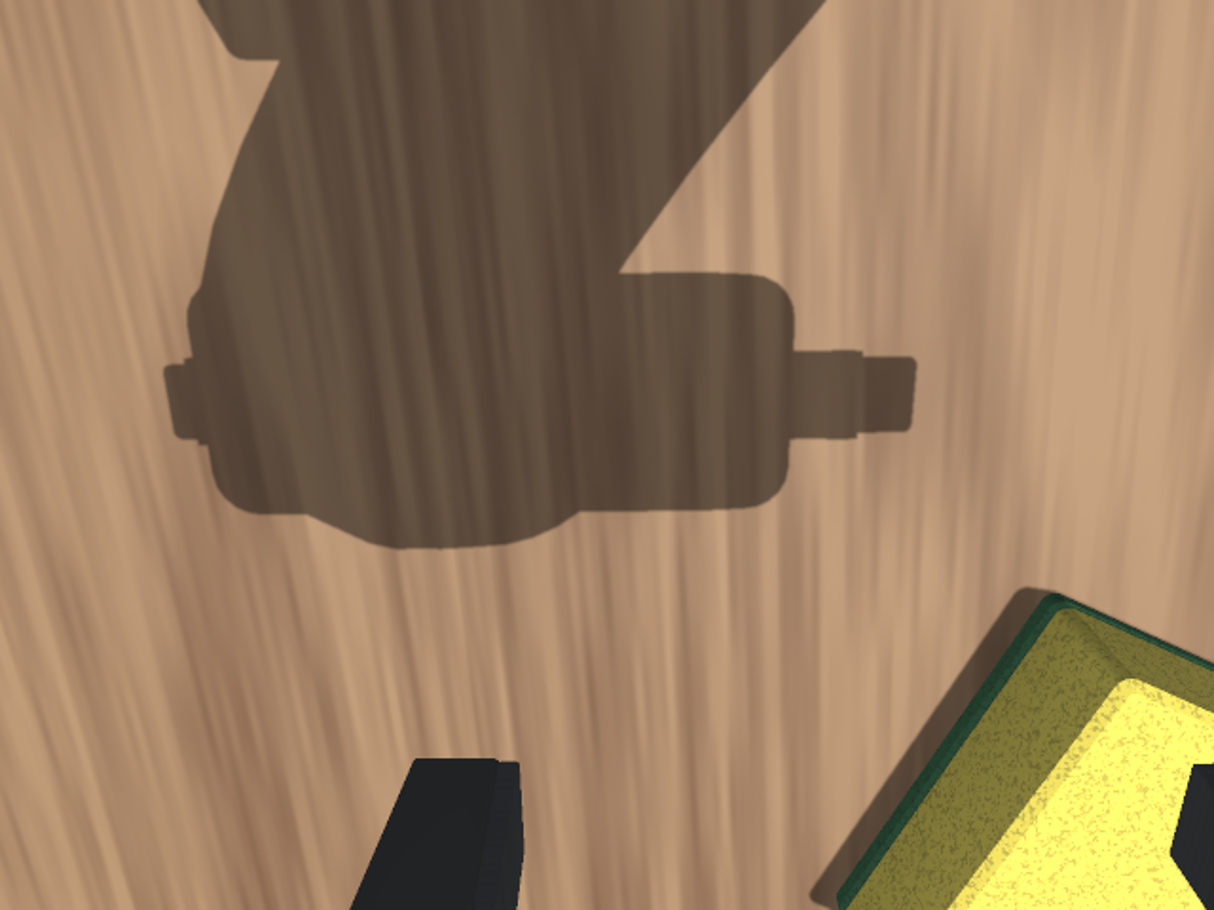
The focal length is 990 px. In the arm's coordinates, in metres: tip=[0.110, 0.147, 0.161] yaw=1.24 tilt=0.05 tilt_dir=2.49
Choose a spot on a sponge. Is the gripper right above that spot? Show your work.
Sponge: pixel (1053, 780)
Where the gripper would land: (721, 423)
Gap right in the image ≈ 0.064 m
Gap up in the image ≈ -0.064 m
Image right, in the arm's axes = (cos(yaw), sin(yaw)) = (cos(1.24), sin(1.24)) = (0.325, 0.946)
Image up, in the arm's axes = (-sin(yaw), cos(yaw)) = (-0.946, 0.325)
Move = gap right × image right + gap up × image up = 0.064 × (0.325, 0.946) + (-0.064) × (-0.946, 0.325) = (0.081, 0.040) m
Target = tip + move = (0.110, 0.147) + (0.081, 0.040) = (0.191, 0.187) m
Length of the move = √(0.081² + 0.040²) = 0.090 m
Lined up (within 0.02 m)? 0.090 ≥ 0.02, so no
